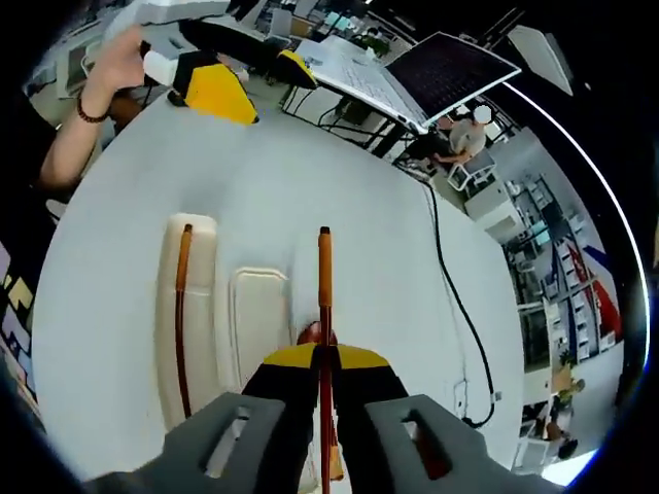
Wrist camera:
1. Please report the distance between the lens and the cream cutlery case seen at <211, 340>. In centimeters, please. Format: JSON
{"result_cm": 15.1}
2. Measured from the camera, is point <171, 188> farther than point <363, 168>? Format: JSON
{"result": false}
3. farther from camera: point <291, 270> or point <273, 315>? Format: JSON
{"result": "point <291, 270>"}
4. How far from the camera would you say point <419, 234> is, in centimeters? Format: JSON
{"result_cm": 37.2}
5. Report the depth value at point <347, 333>. In centimeters, please. Format: JSON
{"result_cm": 21.5}
6. Find the distance between point <477, 213> and the camera. In centimeters, please. Format: JSON
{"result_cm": 261.9}
7. Give me the direct distance from point <273, 315> to the cream cutlery case seen at <211, 340>. In centimeters, please. Format: JSON
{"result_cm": 6.2}
